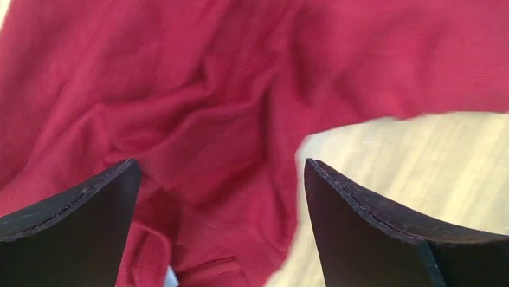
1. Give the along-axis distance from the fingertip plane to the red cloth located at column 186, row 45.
71 millimetres.
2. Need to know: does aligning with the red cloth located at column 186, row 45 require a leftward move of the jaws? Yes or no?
Yes.
